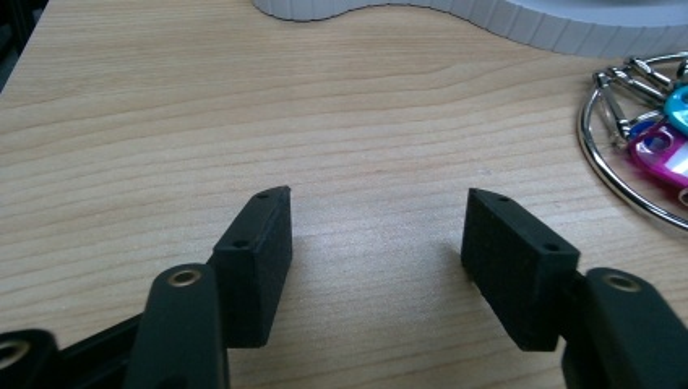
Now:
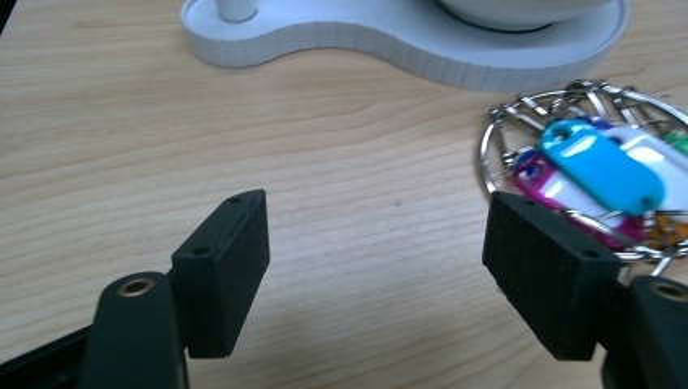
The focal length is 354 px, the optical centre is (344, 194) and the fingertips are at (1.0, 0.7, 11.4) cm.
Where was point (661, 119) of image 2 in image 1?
out of view
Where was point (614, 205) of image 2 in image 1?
out of view
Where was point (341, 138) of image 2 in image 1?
[419, 99]
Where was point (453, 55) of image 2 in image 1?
[551, 12]
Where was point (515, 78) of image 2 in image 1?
[623, 40]
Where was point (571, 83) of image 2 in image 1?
out of view
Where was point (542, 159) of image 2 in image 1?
[666, 129]
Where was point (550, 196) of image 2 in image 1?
[680, 172]
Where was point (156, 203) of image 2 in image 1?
[214, 157]
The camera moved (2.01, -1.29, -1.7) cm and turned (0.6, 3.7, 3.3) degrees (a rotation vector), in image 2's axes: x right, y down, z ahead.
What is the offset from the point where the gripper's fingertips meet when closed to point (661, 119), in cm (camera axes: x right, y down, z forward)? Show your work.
In image 1: out of view, so can't triangulate
Depth by eye ≈ 17.0 cm
Right of the camera ≈ 15.4 cm
Down from the camera ≈ -3.7 cm
From the fingertips = (right, down, depth) − fingertips = (15.4, -3.7, 17.0) − (1.0, 0.7, 11.4) = (14.4, -4.4, 5.6) cm
Would closing now pinch that exact spot? no
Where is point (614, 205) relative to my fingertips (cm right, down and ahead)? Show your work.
In image 1: out of view, so can't triangulate
Depth by eye ≈ 12.7 cm
Right of the camera = (x − centre x) × depth ÷ focal length = (614 − 344) × 12.7 ÷ 354 = 9.7 cm
Down from the camera = (y − centre y) × depth ÷ focal length = (205 − 194) × 12.7 ÷ 354 = 0.4 cm
From the fingertips = (right, down, depth) − fingertips = (9.7, 0.4, 12.7) − (1.0, 0.7, 11.4) = (8.7, -0.3, 1.3) cm
Would closing now pinch that exact spot? no
